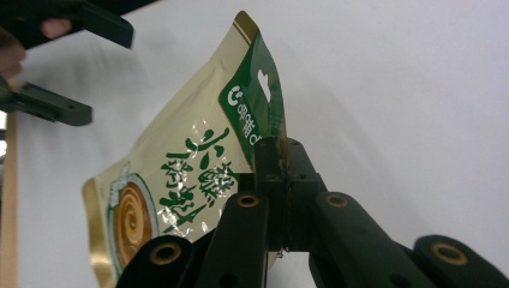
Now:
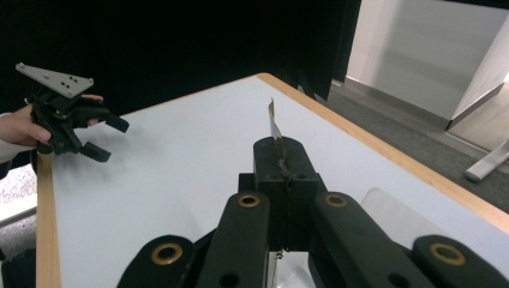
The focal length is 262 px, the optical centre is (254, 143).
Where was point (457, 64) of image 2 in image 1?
out of view
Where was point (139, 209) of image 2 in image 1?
hidden
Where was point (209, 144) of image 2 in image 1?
[309, 76]
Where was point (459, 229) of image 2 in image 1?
out of view
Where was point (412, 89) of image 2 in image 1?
out of view
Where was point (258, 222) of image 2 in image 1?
on the gripper
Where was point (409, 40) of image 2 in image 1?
out of view
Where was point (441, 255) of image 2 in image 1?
on the gripper
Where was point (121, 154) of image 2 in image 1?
[134, 96]
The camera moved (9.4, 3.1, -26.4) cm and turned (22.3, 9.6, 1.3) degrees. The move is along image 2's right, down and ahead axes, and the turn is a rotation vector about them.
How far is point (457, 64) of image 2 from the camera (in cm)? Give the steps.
Match in image 1: out of view, so can't triangulate
Depth ~ 140.8 cm
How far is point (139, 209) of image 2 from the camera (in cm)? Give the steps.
Match in image 1: hidden, so can't triangulate
Depth ~ 39.0 cm
